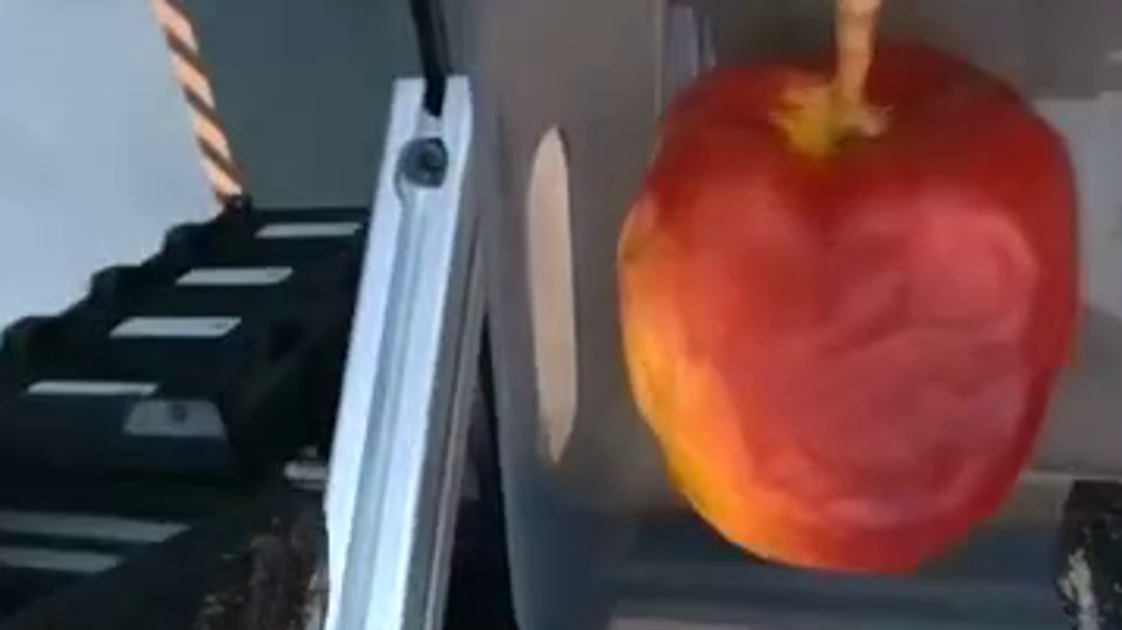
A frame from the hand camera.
The red apple located at <854, 308> has a width of 7 cm.
The red apple located at <854, 308> lies at roughly 13 cm from the camera.
